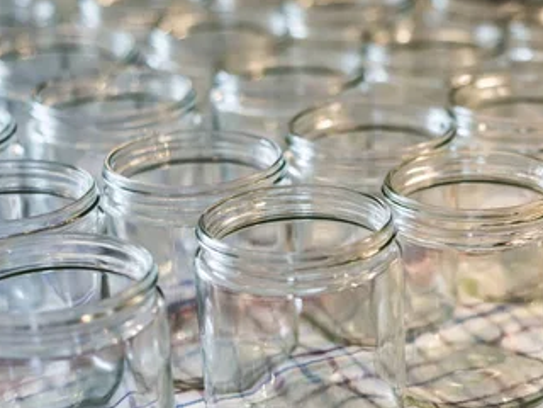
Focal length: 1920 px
Compute the depth of the jar mouth opening at 297,208 in camera coordinates. A rough figure will do. Answer: 80 cm.
For this image, determine the depth of the jar rim at 180,147. A rough figure will do. Answer: 87 cm.
How far back from the lens is pixel 521,342? A rough figure will do. Answer: 85 cm.
